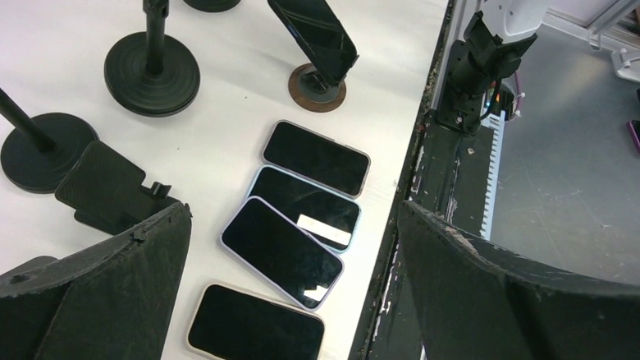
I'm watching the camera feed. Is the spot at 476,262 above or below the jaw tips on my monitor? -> Below
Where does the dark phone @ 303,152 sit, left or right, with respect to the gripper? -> Right
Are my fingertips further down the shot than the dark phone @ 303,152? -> Yes
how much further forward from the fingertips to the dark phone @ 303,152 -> Roughly 10.0 in
